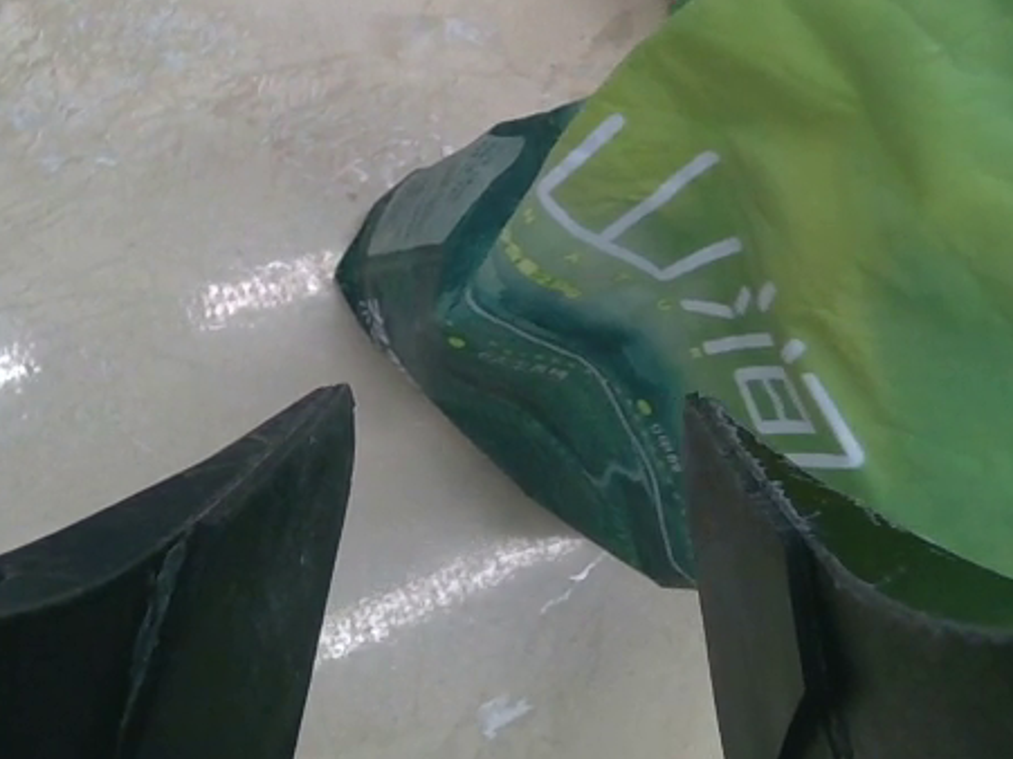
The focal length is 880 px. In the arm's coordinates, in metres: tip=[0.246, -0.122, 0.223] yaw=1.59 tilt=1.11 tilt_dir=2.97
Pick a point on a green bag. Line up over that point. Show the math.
Green bag: at (917, 198)
Where the gripper would land: (341, 443)
Offset right in the image ≈ 0.057 m
Offset up in the image ≈ 0.033 m
Image right, in the arm's axes = (cos(yaw), sin(yaw)) = (cos(1.59), sin(1.59)) = (-0.019, 1.000)
Image up, in the arm's axes = (-sin(yaw), cos(yaw)) = (-1.000, -0.019)
Move = offset right * image right + offset up * image up = 0.057 * (-0.019, 1.000) + 0.033 * (-1.000, -0.019) = (-0.034, 0.056) m
Target = tip + move = (0.246, -0.122) + (-0.034, 0.056) = (0.212, -0.066) m
Distance to move = sqrt((-0.034)^2 + 0.056^2) = 0.066 m
Lined up before moving (within 0.02 m)? 0.066 >= 0.02, so no
